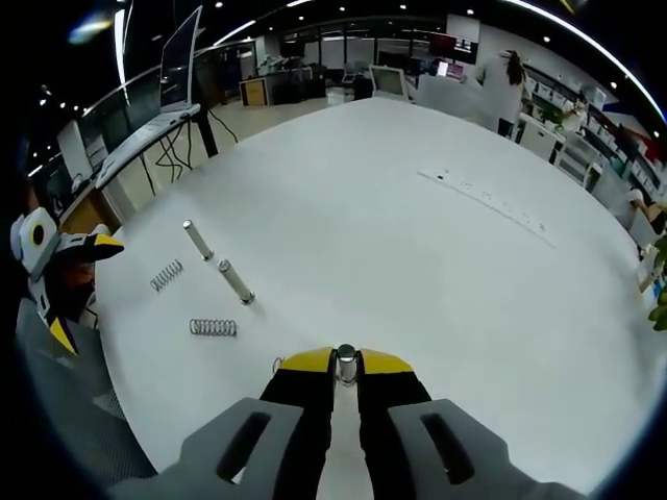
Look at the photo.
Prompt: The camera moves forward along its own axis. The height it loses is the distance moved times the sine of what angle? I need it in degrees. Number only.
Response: 50

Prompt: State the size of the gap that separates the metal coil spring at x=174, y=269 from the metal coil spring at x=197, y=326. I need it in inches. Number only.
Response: 3

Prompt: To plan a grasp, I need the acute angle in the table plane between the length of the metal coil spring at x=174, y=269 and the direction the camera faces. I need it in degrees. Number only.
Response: 48

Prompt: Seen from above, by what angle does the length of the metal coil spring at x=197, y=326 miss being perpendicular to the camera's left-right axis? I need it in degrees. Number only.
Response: 90

